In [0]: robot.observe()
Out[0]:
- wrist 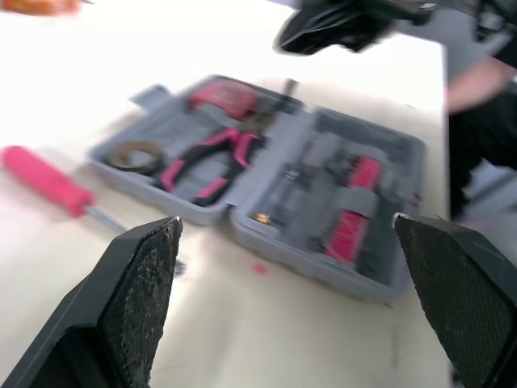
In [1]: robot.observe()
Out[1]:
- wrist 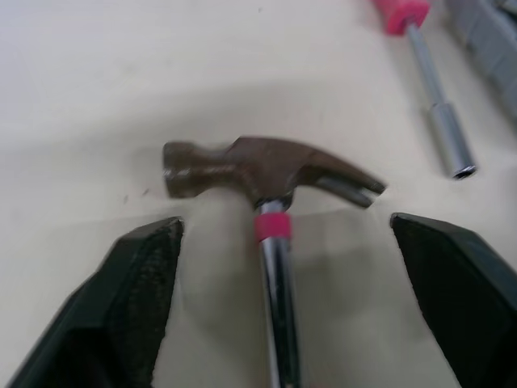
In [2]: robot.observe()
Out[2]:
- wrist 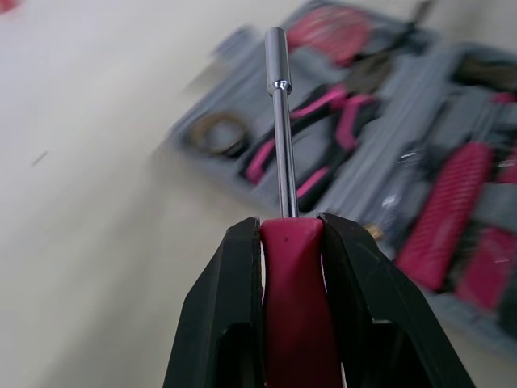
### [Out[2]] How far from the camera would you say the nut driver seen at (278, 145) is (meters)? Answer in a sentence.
It's roughly 0.112m from the lens.

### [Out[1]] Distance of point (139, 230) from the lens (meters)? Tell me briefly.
0.085m, roughly.

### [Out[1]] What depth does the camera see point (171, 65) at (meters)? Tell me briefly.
Looks like 0.143m.

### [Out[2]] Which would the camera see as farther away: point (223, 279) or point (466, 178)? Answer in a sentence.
The more distant is point (466, 178).

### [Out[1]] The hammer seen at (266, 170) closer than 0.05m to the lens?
no

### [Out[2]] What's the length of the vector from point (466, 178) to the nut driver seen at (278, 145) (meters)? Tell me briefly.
Estimated: 0.124m.

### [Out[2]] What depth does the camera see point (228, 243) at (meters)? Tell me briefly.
0.079m from the camera.

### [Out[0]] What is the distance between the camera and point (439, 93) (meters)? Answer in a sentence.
I'd say 0.459m.

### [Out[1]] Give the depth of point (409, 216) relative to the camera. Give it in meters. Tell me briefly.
Roughly 0.096m.

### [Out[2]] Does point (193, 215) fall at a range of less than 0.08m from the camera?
no

